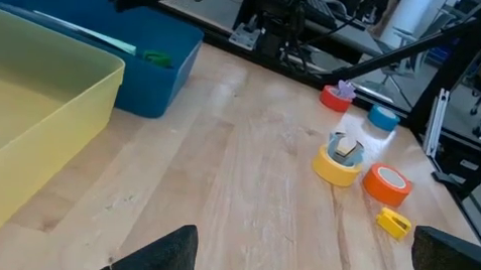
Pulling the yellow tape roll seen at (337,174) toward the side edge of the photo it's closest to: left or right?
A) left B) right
B) right
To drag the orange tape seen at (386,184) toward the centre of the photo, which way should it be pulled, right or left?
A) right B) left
B) left
